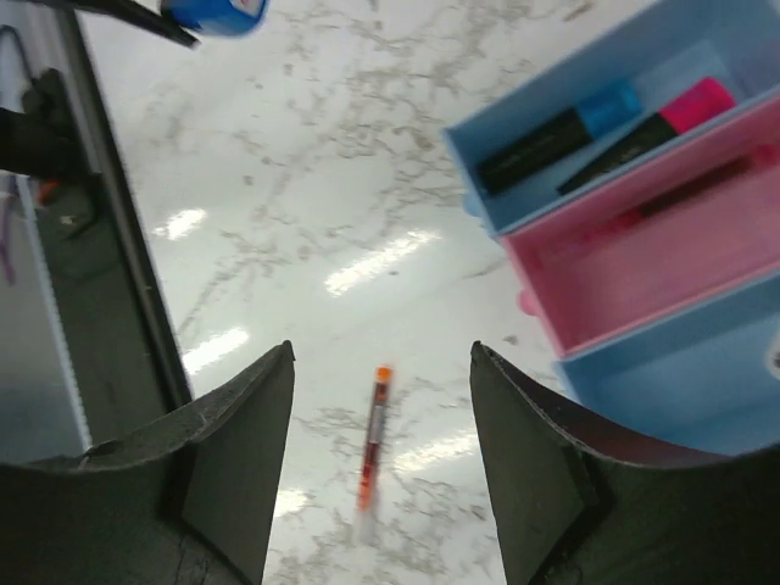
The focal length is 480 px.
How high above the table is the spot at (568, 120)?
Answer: 0.02 metres.
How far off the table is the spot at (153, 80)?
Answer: 0.00 metres.
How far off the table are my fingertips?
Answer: 0.21 metres.
